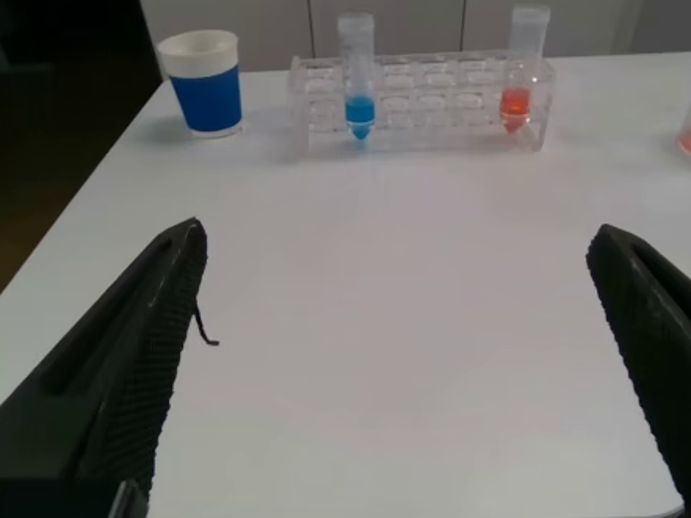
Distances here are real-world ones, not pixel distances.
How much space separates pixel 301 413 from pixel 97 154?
223.7 centimetres

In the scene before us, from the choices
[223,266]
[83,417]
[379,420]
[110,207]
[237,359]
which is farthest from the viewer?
[110,207]

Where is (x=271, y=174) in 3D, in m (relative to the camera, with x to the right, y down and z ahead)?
(-0.069, -0.079, 0.476)

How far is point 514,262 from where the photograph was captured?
0.365m

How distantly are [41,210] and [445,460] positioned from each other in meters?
2.038

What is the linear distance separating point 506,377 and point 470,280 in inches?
3.21

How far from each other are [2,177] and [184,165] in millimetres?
2048

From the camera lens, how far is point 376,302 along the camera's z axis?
34.3cm

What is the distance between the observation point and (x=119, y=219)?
0.433 m

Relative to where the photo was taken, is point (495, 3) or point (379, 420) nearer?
point (379, 420)

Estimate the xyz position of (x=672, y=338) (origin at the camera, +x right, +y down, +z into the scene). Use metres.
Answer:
(0.056, 0.014, 0.085)

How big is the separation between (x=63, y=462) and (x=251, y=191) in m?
0.405

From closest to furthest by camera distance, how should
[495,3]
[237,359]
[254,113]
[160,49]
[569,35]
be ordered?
[237,359], [160,49], [254,113], [569,35], [495,3]

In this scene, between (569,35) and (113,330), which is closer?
(113,330)

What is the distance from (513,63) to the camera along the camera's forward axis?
1.489 feet

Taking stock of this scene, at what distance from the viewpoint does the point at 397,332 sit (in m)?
0.323

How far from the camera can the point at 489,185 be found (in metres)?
0.442

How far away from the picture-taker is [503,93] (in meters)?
0.465

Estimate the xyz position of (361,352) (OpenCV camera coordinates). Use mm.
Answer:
(10, 58, 313)

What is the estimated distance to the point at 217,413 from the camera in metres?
0.287

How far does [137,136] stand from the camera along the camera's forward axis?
55.2 centimetres

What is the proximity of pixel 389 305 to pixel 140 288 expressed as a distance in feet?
0.850

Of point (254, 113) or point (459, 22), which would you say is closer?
point (254, 113)
